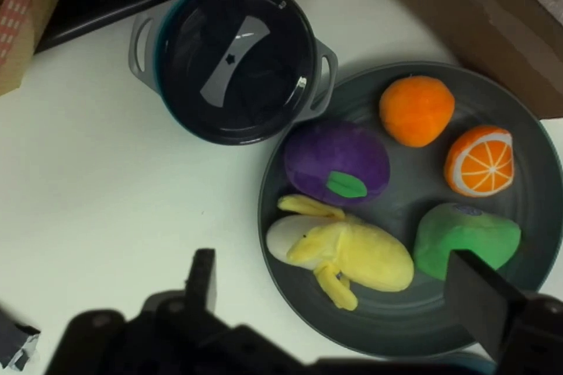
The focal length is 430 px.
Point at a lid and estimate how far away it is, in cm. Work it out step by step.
Pixel: (235, 50)
Edge pixels: (157, 70), (315, 70)
Size in the image = 315 - 157 = 158 px
Actual size: about 11.1 cm
Depth = focal length * actual size / size in the image = 430 * 11.1 / 158 = 30.2 cm
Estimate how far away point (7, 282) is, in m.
0.42
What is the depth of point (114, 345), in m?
0.10
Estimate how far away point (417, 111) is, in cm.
33.2
